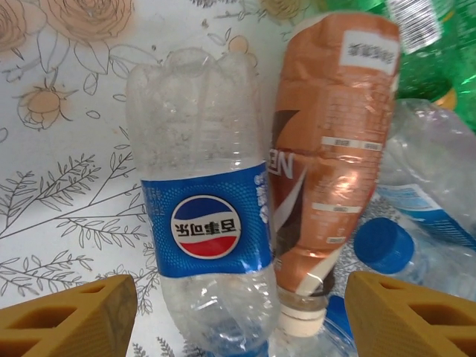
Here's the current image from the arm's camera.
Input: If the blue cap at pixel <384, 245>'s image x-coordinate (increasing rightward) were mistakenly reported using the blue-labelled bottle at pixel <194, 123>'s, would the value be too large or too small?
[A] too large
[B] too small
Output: [B]
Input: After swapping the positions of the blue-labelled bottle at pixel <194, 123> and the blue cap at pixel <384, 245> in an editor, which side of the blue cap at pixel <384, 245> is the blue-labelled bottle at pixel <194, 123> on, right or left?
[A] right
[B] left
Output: [A]
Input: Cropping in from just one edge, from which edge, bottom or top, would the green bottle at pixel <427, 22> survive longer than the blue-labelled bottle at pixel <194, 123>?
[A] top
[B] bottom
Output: [B]
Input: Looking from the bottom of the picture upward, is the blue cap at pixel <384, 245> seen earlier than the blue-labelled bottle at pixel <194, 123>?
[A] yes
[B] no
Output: [A]
